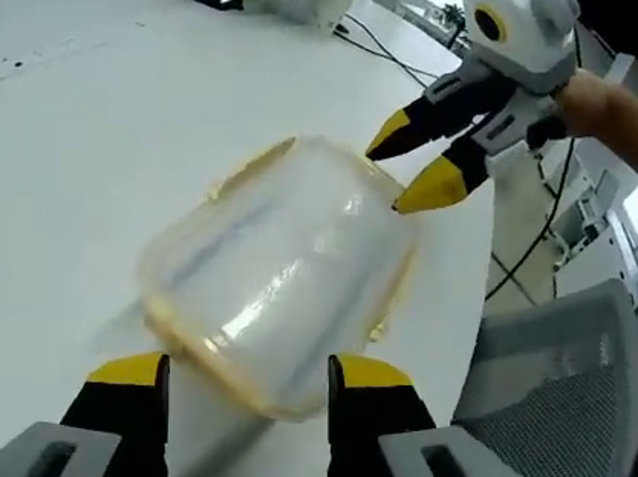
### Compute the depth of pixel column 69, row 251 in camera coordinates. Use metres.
0.163 metres

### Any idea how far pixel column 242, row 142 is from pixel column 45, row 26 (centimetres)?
38.1 centimetres

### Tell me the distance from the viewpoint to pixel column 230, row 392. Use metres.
0.172 metres

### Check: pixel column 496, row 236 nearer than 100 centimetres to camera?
no

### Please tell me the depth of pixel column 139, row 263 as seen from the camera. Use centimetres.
18.5 centimetres

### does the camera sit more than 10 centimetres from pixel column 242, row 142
yes

